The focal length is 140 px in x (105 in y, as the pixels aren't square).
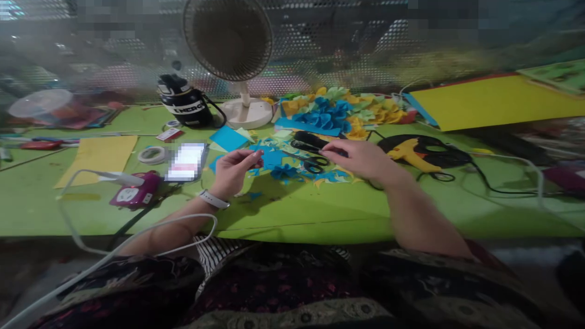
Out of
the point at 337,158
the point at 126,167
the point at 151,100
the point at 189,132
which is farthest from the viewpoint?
the point at 151,100

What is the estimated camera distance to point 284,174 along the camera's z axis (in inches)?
13.96

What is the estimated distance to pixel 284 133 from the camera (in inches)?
17.91

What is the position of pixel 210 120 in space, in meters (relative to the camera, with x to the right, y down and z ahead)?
(-0.280, -0.202, 0.461)

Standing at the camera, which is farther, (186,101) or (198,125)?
(198,125)

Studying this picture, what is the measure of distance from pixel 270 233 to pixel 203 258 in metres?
0.325

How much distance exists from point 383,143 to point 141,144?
730 millimetres

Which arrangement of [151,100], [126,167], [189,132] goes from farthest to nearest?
[151,100]
[189,132]
[126,167]

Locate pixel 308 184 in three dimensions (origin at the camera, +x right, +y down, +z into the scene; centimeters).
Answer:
(3.6, 6.1, 34.7)

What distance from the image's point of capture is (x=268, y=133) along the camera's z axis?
456 millimetres

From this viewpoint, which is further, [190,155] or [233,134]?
[233,134]

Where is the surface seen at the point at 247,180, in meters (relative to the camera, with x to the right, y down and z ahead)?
(-0.112, 0.051, 0.340)

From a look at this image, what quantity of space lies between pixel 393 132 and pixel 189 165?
2.016ft

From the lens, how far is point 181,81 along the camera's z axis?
340 millimetres

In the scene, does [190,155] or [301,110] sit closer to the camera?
[190,155]

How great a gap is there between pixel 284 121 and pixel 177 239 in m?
0.482

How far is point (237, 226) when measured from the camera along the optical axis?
27.1 cm

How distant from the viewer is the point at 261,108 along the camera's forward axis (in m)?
0.485

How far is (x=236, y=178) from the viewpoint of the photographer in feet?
0.792

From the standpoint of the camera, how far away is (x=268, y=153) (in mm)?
400

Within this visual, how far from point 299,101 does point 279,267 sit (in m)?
0.636

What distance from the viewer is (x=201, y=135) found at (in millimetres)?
425

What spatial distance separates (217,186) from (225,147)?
21.8cm
